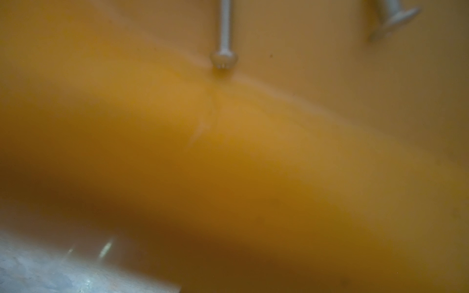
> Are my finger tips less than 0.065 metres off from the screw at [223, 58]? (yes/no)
no
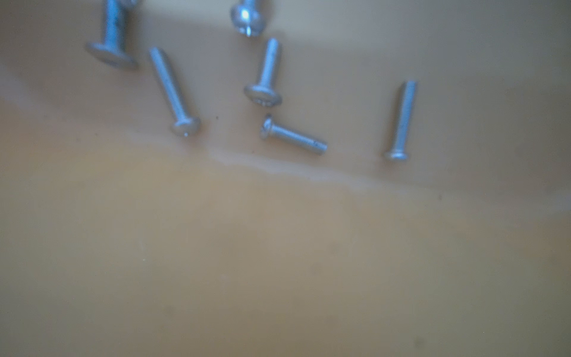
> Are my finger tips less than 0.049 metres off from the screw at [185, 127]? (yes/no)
no
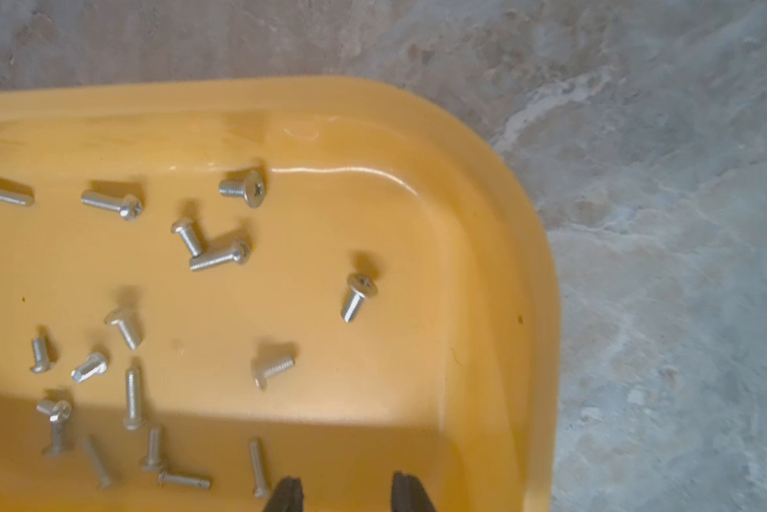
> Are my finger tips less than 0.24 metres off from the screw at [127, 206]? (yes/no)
yes
